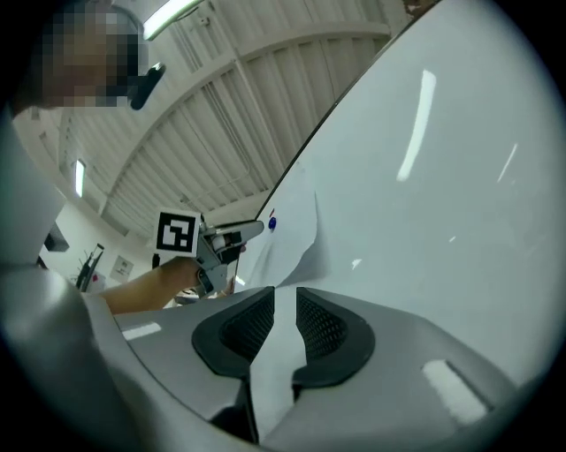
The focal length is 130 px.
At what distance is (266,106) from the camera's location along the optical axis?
3.355 ft

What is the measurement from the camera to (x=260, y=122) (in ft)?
3.718

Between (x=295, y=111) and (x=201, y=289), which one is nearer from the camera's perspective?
(x=201, y=289)

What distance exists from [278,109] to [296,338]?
5.059ft

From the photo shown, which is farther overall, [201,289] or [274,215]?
[274,215]

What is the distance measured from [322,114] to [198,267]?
5.092 ft

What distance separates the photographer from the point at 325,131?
228 millimetres

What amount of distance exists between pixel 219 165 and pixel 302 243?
165.8 cm

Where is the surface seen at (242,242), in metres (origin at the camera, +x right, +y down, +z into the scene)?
(-0.076, 0.033, 0.227)

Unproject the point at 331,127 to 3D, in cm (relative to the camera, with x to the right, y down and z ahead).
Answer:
(8.6, -18.2, 21.3)

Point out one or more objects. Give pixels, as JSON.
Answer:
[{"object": "glossy whiteboard", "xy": [442, 176]}]

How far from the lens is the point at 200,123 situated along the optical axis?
1047 mm

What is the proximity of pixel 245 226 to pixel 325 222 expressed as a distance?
5.47 inches

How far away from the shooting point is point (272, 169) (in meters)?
1.558

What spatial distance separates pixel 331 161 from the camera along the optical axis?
0.187 metres

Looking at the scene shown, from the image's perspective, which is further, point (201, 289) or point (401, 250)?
point (201, 289)

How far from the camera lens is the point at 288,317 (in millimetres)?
160

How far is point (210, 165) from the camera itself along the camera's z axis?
1.419m
